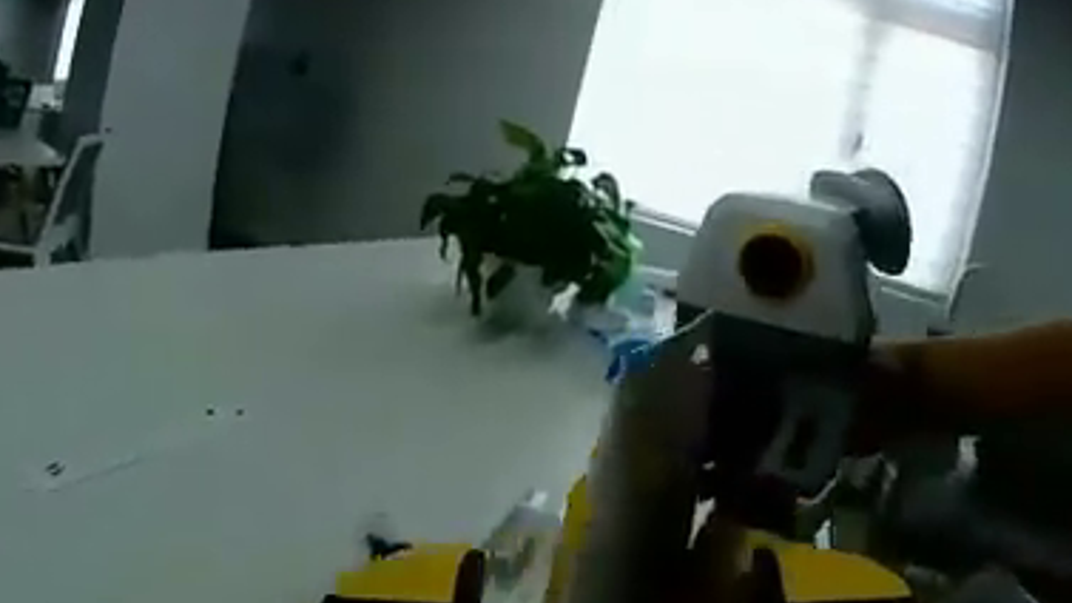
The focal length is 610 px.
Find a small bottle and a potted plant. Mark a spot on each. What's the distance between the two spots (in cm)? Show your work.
Small bottle: at (510, 536), depth ≈ 45.1 cm
Potted plant: at (547, 228), depth ≈ 104.9 cm
Gap across the image ≈ 29.4 cm
Depth gap = 104.9 - 45.1 = 59.8 cm
Distance = √(gap across the image² + depth gap²) = √(29.4² + 59.8²) = 66.6 cm
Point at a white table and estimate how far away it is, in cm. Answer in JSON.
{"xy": [126, 447], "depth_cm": 39.8}
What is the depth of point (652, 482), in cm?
11.3
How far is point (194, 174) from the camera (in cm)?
250.2
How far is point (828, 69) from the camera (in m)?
2.374
